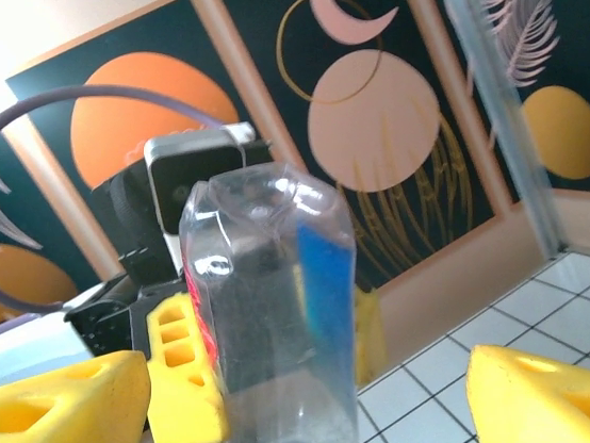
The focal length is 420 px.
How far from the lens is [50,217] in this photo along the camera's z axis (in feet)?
2.180

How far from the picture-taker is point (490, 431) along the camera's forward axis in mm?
83

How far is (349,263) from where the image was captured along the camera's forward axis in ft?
0.430

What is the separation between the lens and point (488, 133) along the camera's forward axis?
81.7cm

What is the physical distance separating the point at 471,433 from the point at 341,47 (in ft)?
2.073

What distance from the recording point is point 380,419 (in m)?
0.666

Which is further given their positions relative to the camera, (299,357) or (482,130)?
(482,130)

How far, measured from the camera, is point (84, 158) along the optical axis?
2.169 ft

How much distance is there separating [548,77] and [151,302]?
2.497ft

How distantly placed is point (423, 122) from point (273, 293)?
737 mm

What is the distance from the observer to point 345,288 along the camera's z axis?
0.134m

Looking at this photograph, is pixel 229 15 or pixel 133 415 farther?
pixel 229 15

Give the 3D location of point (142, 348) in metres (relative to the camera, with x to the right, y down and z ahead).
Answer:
(-0.056, 0.047, 0.155)

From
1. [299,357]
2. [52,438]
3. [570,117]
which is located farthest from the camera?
[570,117]

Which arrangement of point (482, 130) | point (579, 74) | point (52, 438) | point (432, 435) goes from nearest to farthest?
point (52, 438) < point (432, 435) < point (579, 74) < point (482, 130)

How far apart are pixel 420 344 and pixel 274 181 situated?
729 millimetres

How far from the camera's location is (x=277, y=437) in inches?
5.64

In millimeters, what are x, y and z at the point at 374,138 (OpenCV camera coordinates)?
(146, -152, 770)

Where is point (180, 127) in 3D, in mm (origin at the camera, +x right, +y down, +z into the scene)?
(-187, -154, 686)

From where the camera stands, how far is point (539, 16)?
65.1 centimetres

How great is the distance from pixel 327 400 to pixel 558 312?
0.690m

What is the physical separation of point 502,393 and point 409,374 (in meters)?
0.705

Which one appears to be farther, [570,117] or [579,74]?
[570,117]
